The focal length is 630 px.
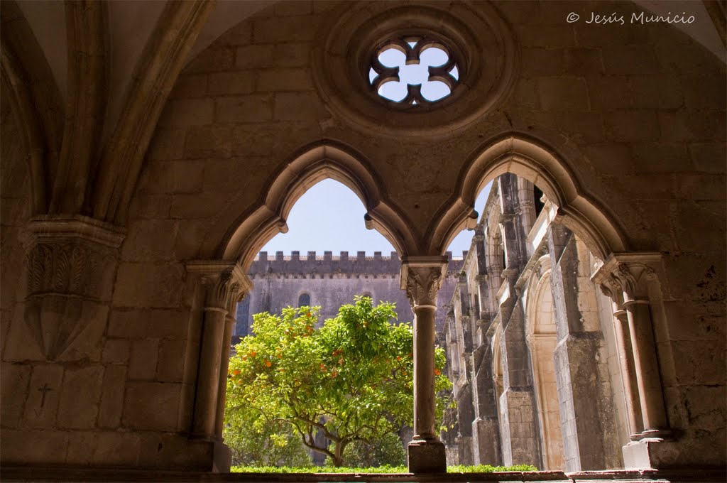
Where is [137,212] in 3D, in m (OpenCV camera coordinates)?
(-1.88, -0.25, 5.27)

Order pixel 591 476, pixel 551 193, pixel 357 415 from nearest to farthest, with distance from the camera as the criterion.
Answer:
pixel 591 476 → pixel 551 193 → pixel 357 415

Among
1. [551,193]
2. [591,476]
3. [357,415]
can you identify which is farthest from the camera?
[357,415]

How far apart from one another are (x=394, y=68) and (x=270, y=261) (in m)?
32.5

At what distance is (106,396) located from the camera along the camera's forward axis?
465 centimetres

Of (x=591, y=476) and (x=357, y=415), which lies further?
(x=357, y=415)

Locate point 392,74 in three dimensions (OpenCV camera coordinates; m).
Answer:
(0.27, -1.53, 5.80)

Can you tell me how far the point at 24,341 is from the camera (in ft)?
15.8

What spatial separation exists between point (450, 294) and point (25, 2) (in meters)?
36.0

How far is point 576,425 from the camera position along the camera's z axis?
8.43m

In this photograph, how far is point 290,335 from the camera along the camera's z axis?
1148 centimetres

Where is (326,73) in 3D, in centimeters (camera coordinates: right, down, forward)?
(-33, -149, 563)

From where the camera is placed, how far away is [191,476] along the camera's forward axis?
4289 mm

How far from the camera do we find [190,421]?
15.1 ft

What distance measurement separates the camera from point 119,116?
5199 millimetres

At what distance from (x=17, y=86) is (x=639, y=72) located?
5.30 m

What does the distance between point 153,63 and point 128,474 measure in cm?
316

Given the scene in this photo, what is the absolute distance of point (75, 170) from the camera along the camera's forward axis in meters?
5.00

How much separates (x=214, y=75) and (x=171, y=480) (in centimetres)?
349

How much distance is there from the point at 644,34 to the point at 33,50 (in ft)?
17.6

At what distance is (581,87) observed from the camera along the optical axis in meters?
5.48

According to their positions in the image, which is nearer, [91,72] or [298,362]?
[91,72]

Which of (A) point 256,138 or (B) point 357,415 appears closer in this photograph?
(A) point 256,138
